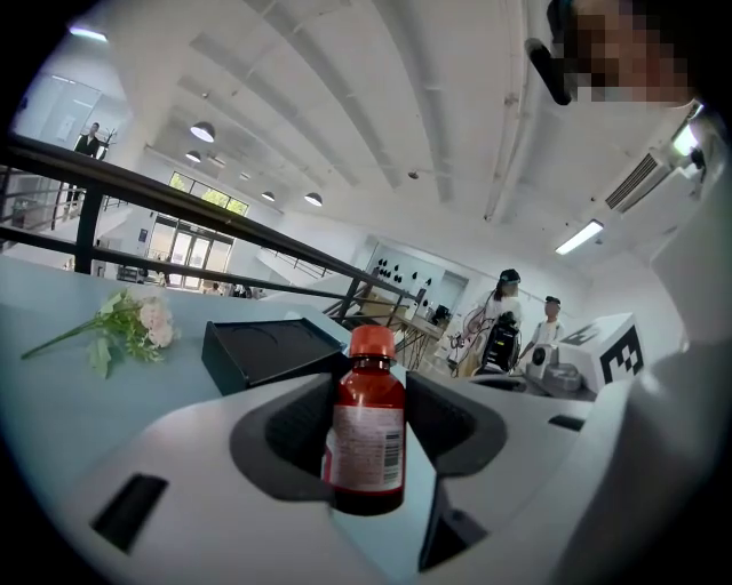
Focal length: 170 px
Prompt: Who's farther from the camera here, the box near <269, 350> or the bottle near <367, 425>?
Response: box

Prompt: depth of the spot at <466, 162>
[cm] Number only.
Response: 247

Prompt: Is the spot at <494, 242> located more distant from the camera compared to the spot at <252, 360>? Answer yes or no.
Response: Yes.

Prompt: I'm wondering how far the box near <269, 350> is from the bottle near <367, 425>. [cm] Number only.
Response: 25

Prompt: I'd like the distance from the camera to the spot at <360, 336>. [cm] Number only.
Response: 10

Prompt: How far away does the spot at <466, 247> sit from the point where this was shot? [cm] Number only.
Response: 371

